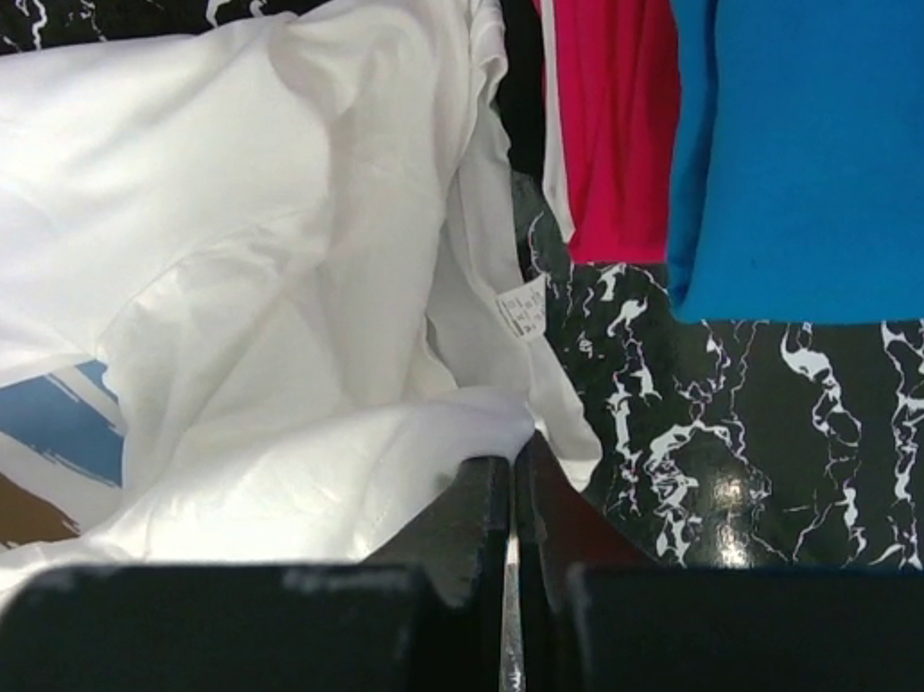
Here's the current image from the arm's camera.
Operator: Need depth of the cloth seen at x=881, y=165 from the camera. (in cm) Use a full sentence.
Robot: Along the camera's viewing axis, the cloth seen at x=881, y=165 is 17.5 cm out.
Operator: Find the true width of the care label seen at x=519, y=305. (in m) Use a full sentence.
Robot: Measured across, the care label seen at x=519, y=305 comes to 0.020 m.
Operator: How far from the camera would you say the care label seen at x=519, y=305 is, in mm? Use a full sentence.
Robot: Along the camera's viewing axis, the care label seen at x=519, y=305 is 293 mm out.
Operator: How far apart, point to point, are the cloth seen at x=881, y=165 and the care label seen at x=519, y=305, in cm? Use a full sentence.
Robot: As the crow flies, the cloth seen at x=881, y=165 to the care label seen at x=519, y=305 is 15.2 cm.
